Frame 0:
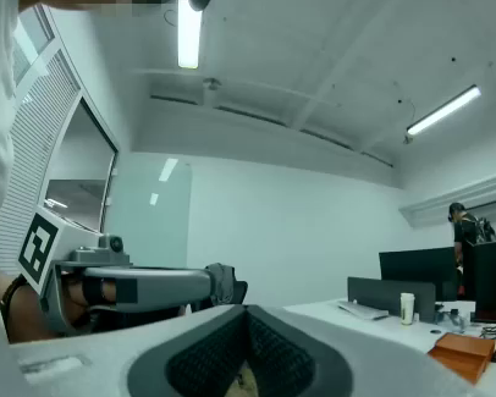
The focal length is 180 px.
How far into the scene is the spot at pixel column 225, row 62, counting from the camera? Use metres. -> 2.25
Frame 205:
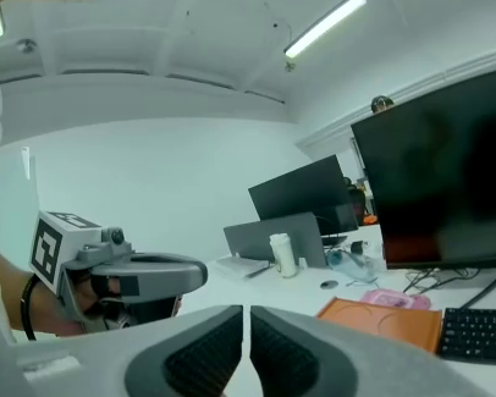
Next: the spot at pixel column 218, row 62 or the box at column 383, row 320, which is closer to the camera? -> box at column 383, row 320
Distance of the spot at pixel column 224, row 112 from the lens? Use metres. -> 2.92
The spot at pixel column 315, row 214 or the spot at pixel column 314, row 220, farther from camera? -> spot at pixel column 315, row 214
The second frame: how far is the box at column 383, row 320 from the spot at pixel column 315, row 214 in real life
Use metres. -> 0.68
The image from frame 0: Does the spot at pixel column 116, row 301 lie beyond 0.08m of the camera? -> Yes
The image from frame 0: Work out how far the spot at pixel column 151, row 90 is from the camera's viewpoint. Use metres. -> 2.70
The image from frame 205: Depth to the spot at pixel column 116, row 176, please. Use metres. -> 1.77
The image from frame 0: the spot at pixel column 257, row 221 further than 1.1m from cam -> Yes
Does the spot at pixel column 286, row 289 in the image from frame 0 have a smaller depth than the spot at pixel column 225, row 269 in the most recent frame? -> No
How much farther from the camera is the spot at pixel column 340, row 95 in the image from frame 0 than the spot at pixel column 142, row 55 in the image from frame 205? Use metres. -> 0.46
